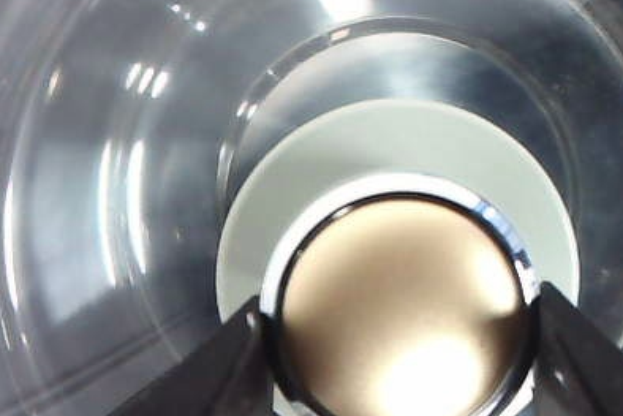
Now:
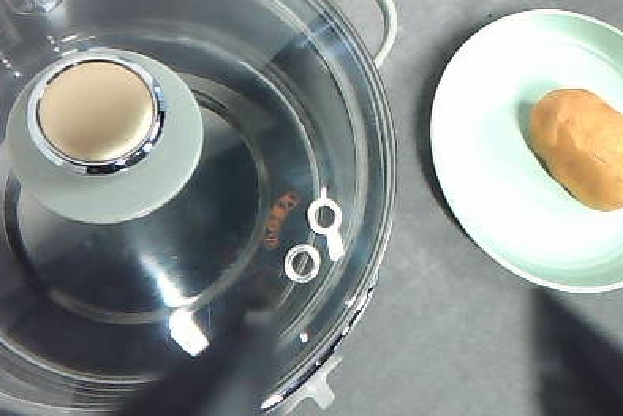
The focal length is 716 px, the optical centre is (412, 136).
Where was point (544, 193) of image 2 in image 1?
out of view
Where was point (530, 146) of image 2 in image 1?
out of view
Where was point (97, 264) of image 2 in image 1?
hidden
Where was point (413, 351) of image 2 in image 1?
out of view
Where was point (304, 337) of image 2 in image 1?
out of view
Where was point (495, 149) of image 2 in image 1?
out of view
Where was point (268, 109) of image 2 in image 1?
[592, 83]
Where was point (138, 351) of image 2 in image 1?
out of view
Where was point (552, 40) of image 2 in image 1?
out of view
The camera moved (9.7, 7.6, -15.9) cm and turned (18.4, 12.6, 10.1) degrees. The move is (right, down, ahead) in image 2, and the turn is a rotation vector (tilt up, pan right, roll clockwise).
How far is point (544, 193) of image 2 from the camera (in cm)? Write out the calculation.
Same point in image 1: out of view, so can't triangulate
Depth by eye ≈ 51.0 cm
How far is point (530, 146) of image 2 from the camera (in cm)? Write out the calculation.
Same point in image 1: out of view, so can't triangulate
Depth by eye ≈ 51.9 cm
